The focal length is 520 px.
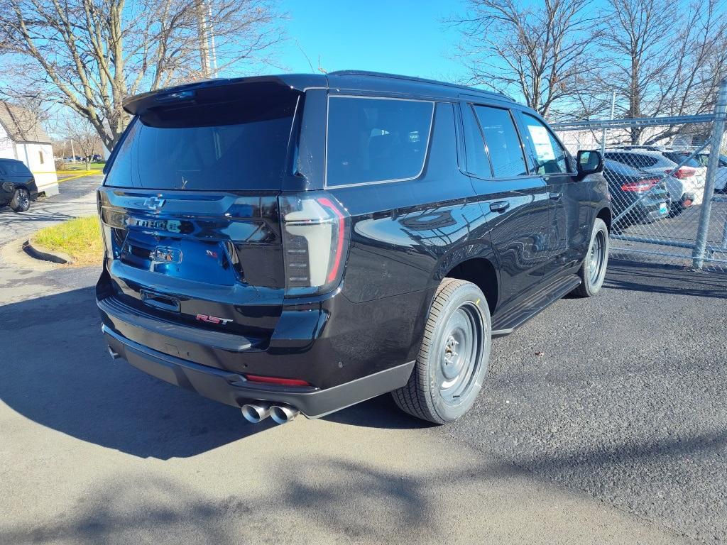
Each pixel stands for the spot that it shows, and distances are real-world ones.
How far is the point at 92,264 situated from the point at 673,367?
26.0ft

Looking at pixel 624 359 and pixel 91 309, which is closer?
pixel 624 359

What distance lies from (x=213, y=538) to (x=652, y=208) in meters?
7.94

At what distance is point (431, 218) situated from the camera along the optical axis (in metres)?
2.77

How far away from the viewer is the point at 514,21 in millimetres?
11258

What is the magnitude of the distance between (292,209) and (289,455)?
5.00ft

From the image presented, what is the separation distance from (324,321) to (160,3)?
837 centimetres

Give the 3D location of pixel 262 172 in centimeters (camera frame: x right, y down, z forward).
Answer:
(-46, -45, 237)

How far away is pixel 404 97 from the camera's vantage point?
2.92 m

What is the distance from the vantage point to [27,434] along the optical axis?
326 centimetres

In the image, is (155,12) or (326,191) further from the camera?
(155,12)

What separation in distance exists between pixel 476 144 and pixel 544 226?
1.04m

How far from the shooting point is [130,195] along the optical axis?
2805 millimetres

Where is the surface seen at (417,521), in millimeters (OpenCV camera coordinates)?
(251, 1149, 2402)

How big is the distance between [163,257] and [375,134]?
1.26 metres

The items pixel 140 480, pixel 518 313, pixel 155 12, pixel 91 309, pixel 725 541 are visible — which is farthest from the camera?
pixel 155 12

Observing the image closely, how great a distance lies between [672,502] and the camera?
8.04ft

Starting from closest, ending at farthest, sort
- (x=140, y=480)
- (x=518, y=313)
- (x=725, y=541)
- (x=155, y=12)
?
(x=725, y=541) < (x=140, y=480) < (x=518, y=313) < (x=155, y=12)

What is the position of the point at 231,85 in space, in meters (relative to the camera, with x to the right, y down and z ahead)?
(-0.64, -0.90, 2.50)

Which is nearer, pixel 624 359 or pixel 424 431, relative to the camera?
pixel 424 431

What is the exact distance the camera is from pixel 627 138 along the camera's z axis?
56.7 feet

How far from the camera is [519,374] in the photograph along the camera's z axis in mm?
3877

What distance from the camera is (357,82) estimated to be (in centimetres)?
265
